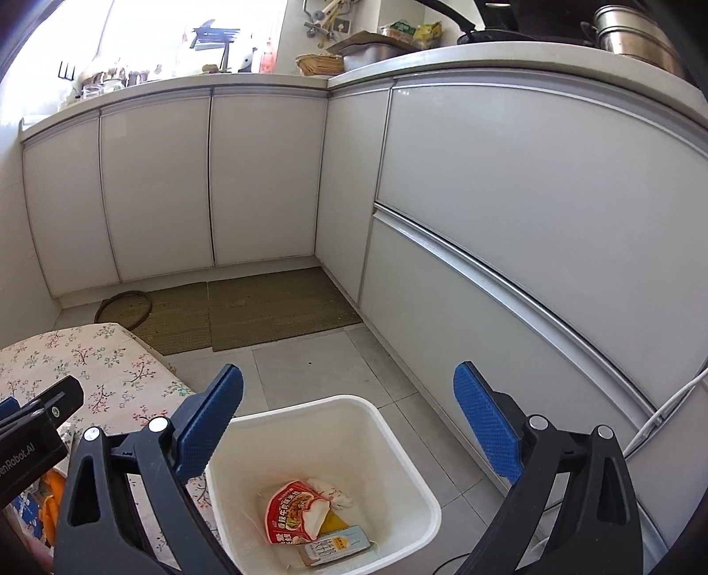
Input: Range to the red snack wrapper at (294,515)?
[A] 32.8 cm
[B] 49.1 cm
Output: [A] 32.8 cm
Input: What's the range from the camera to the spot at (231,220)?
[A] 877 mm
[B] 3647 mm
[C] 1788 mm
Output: [A] 877 mm
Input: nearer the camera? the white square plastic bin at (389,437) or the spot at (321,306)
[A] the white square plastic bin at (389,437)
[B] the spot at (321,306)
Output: [A] the white square plastic bin at (389,437)
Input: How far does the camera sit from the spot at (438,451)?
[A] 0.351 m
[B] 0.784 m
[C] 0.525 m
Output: [C] 0.525 m
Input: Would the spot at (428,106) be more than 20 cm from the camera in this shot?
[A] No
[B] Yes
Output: [B] Yes
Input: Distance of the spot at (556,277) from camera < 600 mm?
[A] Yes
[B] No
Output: [A] Yes
